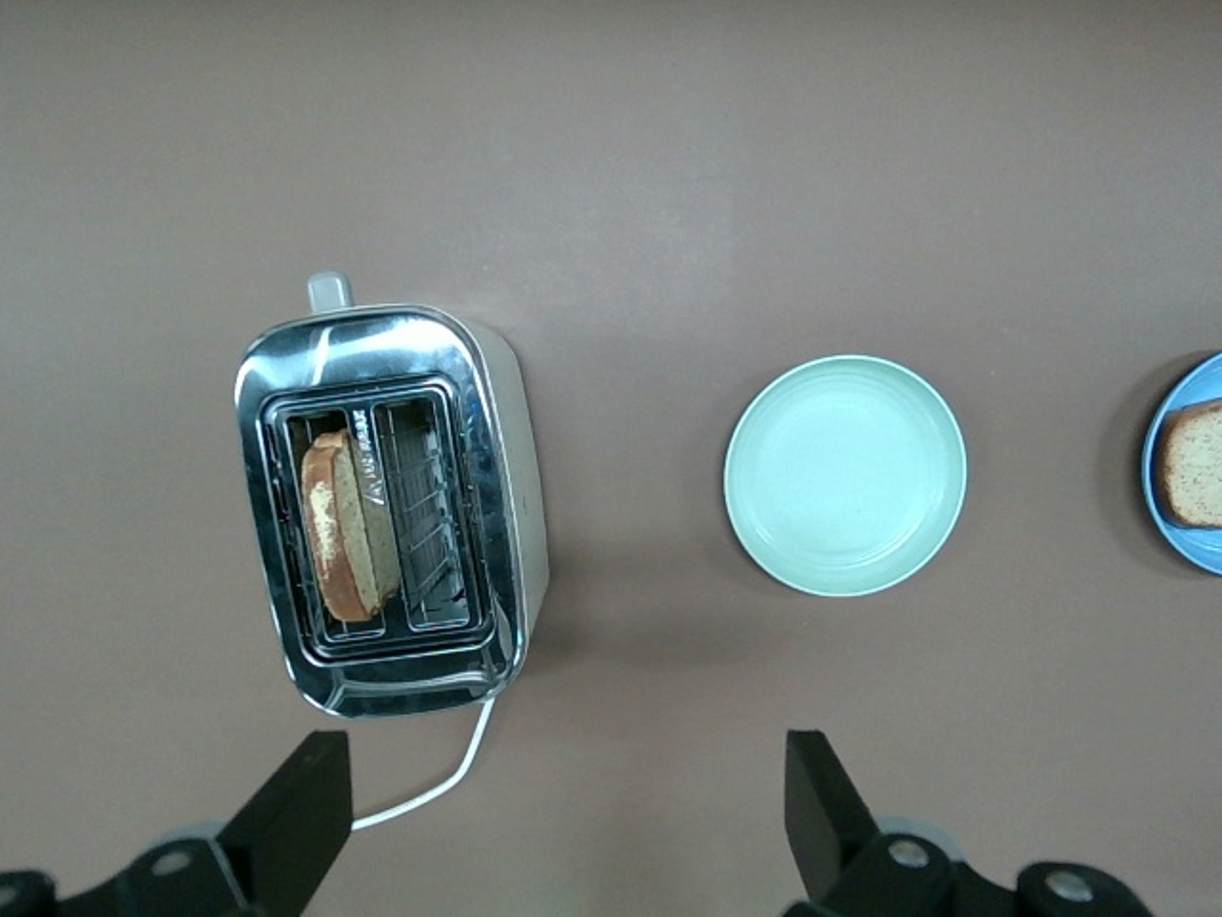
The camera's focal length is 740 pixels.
If this photo were flipped top-to-bottom, on which side of centre would the pale green plate @ (846, 459) be: left or right?
[a] left
[b] right
=> b
Trimming one side off the image so that the blue plate @ (1194, 383) stays in, which side goes, the left or right?
[a] right
[b] left
=> b
Suppose I mirror this picture across its vertical axis. Would the toaster then appear on the right or left?
[a] right
[b] left
=> a
